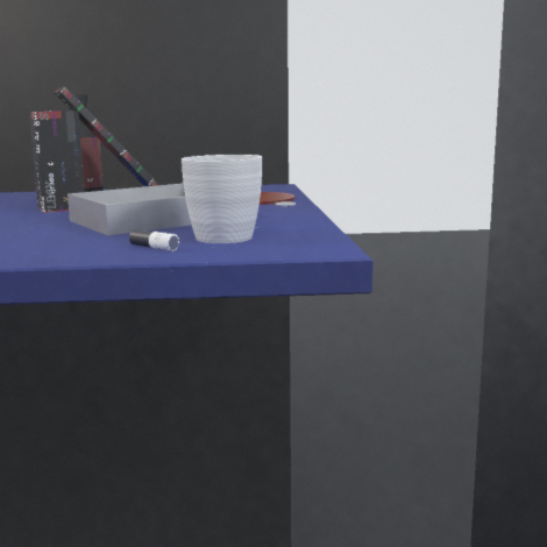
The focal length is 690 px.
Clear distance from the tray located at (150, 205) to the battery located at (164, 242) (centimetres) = 5.9 centimeters
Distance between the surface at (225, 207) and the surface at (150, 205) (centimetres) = 11.7 centimeters
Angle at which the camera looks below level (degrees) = 14 deg
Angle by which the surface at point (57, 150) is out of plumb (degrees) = 0 deg
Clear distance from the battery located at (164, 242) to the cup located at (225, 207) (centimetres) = 3.3 centimeters
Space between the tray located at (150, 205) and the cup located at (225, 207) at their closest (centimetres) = 5.0 centimeters
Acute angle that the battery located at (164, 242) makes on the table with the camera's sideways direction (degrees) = 36 deg
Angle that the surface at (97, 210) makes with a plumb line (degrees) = 1 deg
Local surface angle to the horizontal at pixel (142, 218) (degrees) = 90 deg
